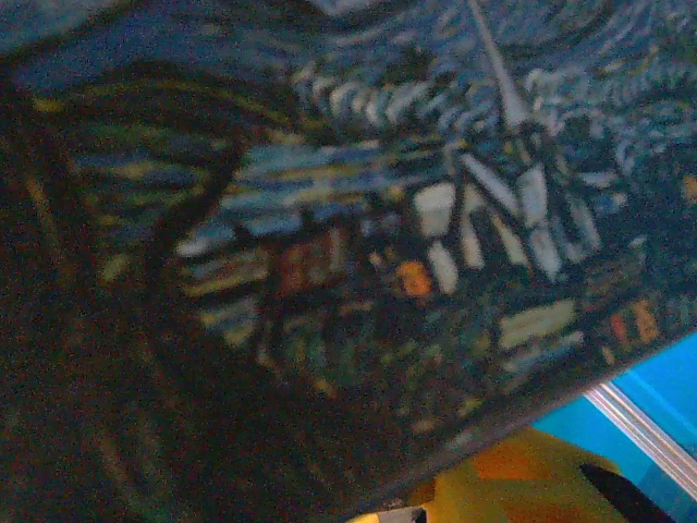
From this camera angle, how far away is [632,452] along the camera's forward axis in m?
0.69

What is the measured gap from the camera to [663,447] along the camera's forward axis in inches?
26.22

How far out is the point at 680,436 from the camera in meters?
0.66

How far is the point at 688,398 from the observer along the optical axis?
67.5cm

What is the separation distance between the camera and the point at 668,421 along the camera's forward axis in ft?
2.22

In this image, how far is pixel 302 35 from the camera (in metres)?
0.06

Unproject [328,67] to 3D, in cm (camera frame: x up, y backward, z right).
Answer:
(2.9, -6.3, -0.3)

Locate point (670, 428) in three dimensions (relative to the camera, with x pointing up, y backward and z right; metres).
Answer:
(-0.269, -0.672, 0.516)

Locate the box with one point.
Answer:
(436, 218)

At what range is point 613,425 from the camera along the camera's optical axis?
714 millimetres

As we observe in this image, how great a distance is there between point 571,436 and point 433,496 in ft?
2.71

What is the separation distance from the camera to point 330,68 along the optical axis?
6.3cm
